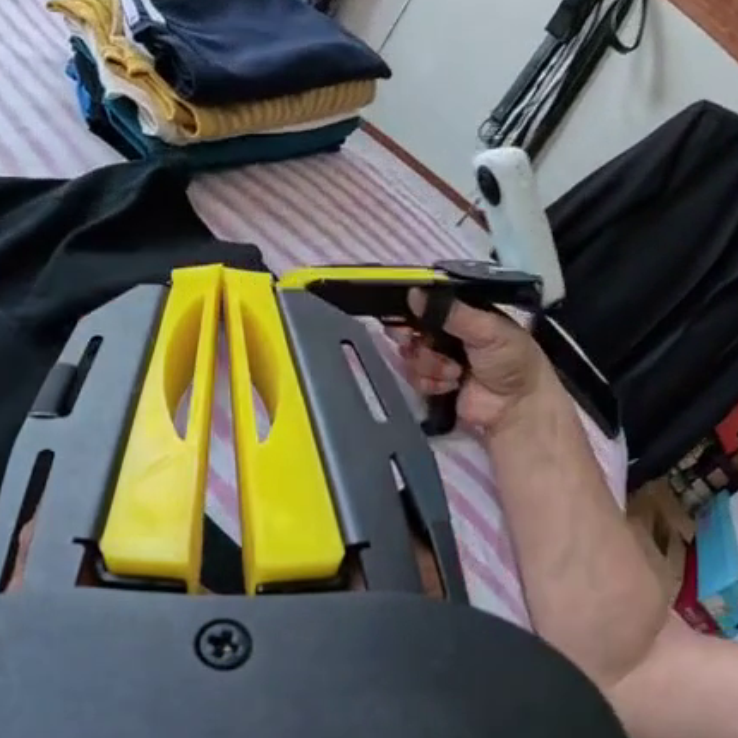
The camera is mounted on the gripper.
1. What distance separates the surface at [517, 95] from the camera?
1106 mm.
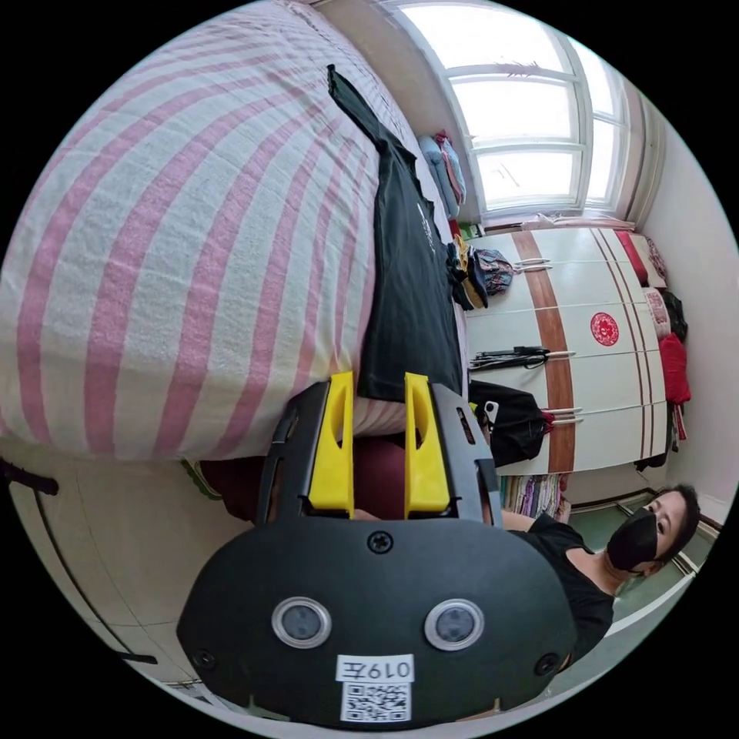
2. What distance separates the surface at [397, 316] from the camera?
255 mm.
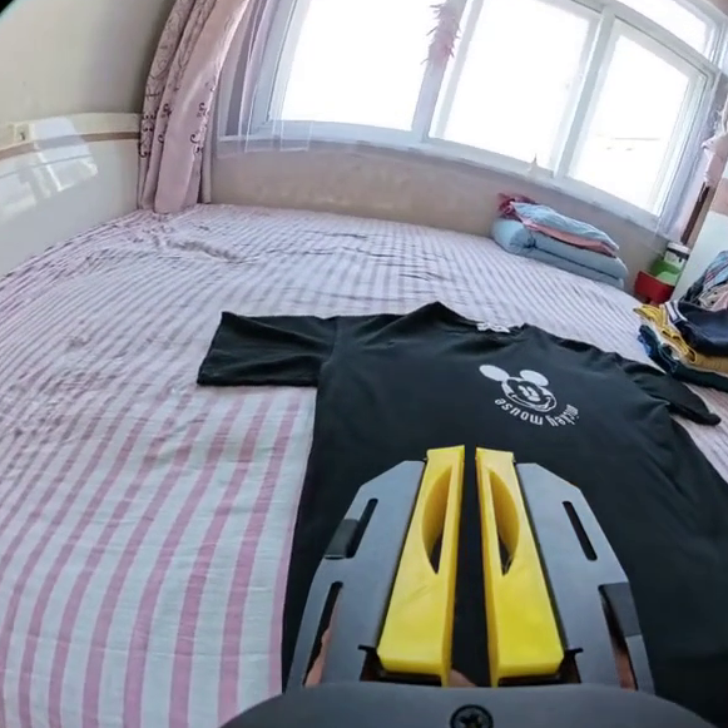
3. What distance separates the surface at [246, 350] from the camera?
546 mm.
